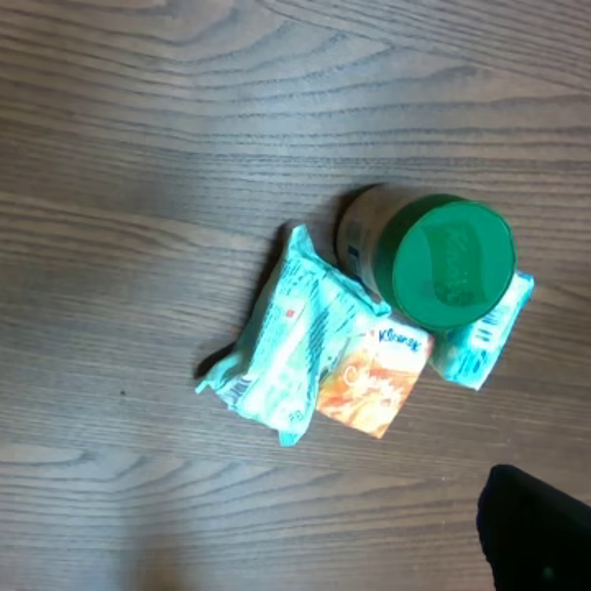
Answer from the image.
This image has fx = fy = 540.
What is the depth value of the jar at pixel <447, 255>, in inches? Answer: 10.1
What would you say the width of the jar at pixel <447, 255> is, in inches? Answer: 2.4
